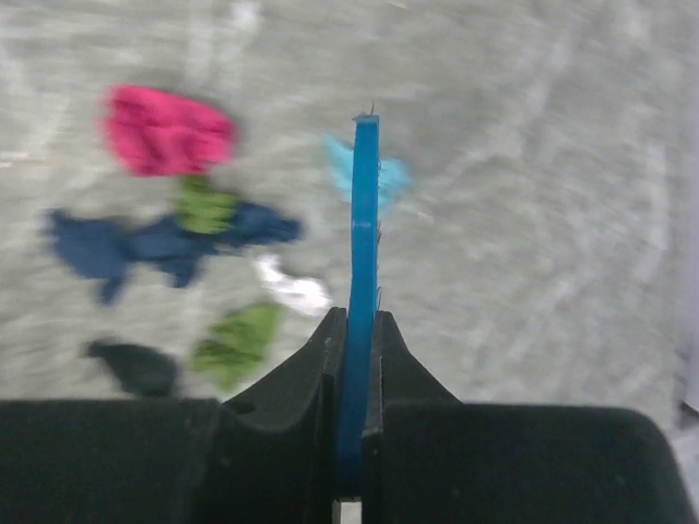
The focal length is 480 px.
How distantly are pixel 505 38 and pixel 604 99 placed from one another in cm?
10.4

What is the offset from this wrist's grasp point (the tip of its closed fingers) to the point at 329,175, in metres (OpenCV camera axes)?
(-0.018, -0.080, 0.193)

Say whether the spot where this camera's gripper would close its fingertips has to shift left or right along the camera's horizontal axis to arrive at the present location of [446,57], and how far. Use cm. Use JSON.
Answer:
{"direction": "right", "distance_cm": 6.7}

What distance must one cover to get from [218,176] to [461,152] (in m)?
0.179

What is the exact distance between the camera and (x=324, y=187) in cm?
34.3

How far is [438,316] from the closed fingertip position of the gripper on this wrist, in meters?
0.251

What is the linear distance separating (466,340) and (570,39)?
10.05 inches

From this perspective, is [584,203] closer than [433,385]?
No

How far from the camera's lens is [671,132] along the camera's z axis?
39.8 centimetres

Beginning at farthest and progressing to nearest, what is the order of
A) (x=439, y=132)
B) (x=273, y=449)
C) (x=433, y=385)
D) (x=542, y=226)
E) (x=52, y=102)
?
(x=542, y=226), (x=439, y=132), (x=52, y=102), (x=433, y=385), (x=273, y=449)

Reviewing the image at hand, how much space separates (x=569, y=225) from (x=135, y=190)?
339mm

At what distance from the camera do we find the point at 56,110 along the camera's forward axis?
29.7 cm

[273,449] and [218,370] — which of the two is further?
[218,370]

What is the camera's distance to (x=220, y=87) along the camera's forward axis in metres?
0.313

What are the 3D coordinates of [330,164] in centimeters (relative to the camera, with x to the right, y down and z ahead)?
(-1.3, -7.0, 34.0)

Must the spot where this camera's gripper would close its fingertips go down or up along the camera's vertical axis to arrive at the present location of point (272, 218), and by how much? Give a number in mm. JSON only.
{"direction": "up", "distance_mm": 48}

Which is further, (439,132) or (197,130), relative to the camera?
(439,132)

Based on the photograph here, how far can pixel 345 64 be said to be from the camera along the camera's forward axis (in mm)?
326

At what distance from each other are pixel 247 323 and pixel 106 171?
0.135 metres

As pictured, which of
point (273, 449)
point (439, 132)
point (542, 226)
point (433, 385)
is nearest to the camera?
point (273, 449)

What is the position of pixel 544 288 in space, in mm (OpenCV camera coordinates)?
(172, 24, 406)

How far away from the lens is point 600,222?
15.87 inches

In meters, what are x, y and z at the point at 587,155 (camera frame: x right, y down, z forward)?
(0.200, -0.090, 0.385)

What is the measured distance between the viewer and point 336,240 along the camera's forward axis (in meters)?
0.354

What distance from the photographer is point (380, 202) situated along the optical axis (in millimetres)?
356

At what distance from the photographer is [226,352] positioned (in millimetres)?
347

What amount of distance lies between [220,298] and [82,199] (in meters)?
0.108
